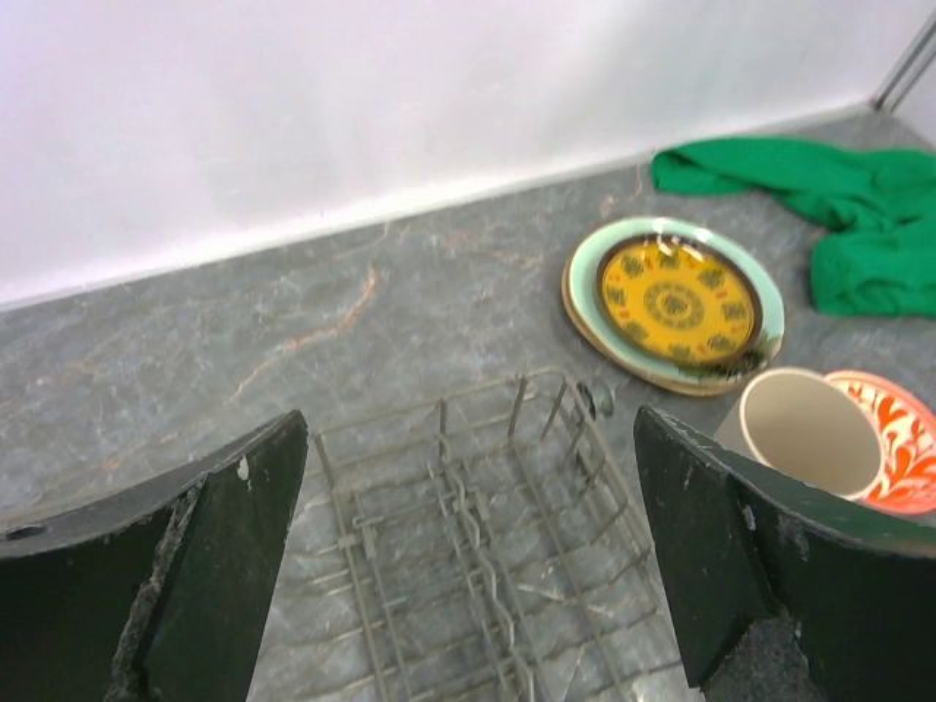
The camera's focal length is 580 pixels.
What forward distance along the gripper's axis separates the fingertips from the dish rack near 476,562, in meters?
0.063 m ahead.
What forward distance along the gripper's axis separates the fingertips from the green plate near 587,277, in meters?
0.303 m ahead.
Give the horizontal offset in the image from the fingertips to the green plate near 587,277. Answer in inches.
Probably 4.0 in right.
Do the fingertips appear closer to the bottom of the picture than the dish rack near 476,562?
No.
